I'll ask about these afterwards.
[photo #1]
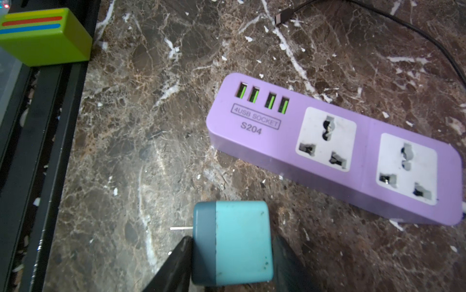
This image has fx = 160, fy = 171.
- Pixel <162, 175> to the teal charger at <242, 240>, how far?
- 7.7 centimeters
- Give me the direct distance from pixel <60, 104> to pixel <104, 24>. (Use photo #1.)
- 9.4 centimeters
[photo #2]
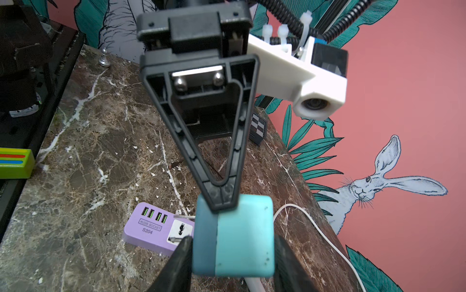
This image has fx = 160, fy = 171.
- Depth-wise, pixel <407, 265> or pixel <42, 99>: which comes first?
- pixel <42, 99>
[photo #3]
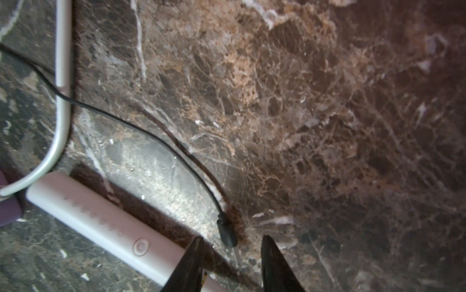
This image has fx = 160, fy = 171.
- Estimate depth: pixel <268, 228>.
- 11.4 centimeters
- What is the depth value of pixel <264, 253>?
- 8.6 centimeters
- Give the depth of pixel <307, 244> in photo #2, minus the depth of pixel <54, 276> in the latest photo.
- 27.5 centimeters
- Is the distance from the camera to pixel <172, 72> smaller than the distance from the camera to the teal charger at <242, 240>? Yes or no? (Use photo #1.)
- no
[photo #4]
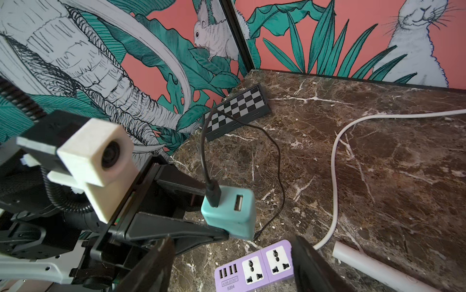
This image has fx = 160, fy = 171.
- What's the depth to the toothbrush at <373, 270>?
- 23.4 centimeters
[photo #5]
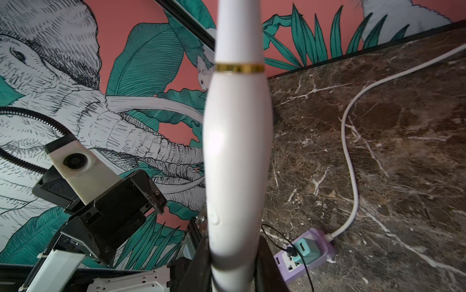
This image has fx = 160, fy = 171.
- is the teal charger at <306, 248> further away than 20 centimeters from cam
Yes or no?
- yes
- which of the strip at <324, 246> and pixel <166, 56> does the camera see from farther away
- pixel <166, 56>
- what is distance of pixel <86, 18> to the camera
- 52.3 centimeters
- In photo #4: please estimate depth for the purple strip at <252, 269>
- 29.3 centimeters
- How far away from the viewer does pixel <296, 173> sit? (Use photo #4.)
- 38.4 centimeters
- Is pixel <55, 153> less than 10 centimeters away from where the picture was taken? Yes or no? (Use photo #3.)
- no
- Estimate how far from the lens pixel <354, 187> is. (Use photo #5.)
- 32.0 centimeters
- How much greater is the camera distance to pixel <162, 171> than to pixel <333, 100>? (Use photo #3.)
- 2.5 centimeters
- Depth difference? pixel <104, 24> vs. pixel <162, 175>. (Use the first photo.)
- 4.9 centimeters
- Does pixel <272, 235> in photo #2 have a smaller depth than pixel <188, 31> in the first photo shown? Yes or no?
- yes
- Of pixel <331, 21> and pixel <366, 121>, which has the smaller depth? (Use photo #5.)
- pixel <366, 121>
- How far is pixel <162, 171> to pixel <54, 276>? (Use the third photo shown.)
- 16.0 centimeters
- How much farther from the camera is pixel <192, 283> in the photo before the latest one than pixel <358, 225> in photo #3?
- 25.1 centimeters
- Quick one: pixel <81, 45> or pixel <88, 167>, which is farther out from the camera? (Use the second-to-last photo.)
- pixel <81, 45>
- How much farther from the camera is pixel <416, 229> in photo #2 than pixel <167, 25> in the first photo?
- 23.9 centimeters
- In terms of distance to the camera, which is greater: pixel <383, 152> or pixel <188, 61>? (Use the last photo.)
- pixel <188, 61>
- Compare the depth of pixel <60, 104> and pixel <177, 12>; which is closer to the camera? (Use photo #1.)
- pixel <60, 104>
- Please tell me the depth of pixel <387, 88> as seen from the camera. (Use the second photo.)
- 48.6 centimeters
